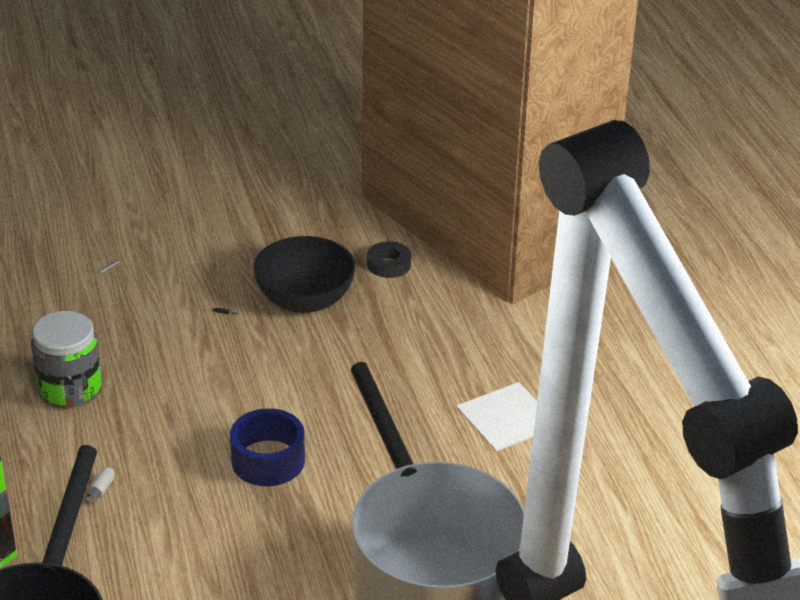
The Euclidean distance from the surface at (539, 211) to the surface at (288, 418) measures 0.48 meters.
When the surface at (594, 211) and the jar near (66, 359) are compared by distance to the camera, the closer is the surface at (594, 211).
The additional distance from the camera to the bowl near (304, 273), beyond the pot near (429, 523), is 0.41 meters.
The depth of the surface at (105, 371) is 2.38 meters.
